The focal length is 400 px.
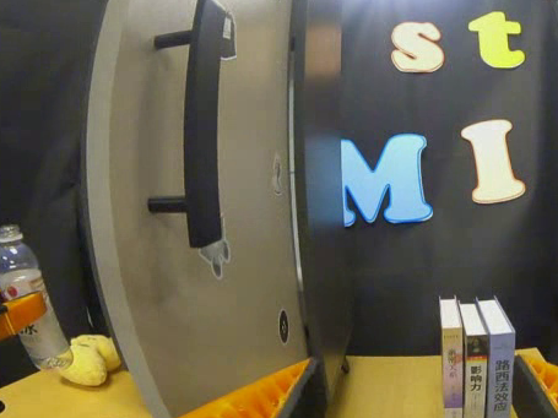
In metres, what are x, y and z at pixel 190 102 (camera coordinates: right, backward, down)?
(-0.043, -0.174, -0.053)

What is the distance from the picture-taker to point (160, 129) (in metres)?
0.197

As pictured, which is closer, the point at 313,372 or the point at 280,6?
the point at 313,372

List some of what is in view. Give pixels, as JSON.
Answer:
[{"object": "bottle", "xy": [23, 289]}, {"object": "toy", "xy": [88, 363]}]

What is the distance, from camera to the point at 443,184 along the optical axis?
0.996m

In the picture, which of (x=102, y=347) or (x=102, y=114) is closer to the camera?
(x=102, y=114)

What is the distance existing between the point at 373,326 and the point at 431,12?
1.095 meters

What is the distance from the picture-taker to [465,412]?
18.72 inches

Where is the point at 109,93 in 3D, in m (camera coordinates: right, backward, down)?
(-0.077, -0.153, -0.052)

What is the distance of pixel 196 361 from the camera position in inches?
8.36

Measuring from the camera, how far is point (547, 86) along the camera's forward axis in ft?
2.961

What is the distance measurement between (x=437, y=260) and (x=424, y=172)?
278mm

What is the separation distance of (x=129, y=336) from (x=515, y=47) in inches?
49.53

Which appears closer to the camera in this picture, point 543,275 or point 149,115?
point 149,115

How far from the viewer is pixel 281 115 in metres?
0.456

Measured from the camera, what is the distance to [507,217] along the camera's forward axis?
36.46 inches

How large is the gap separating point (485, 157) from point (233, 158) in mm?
885

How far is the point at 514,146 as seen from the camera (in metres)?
0.930
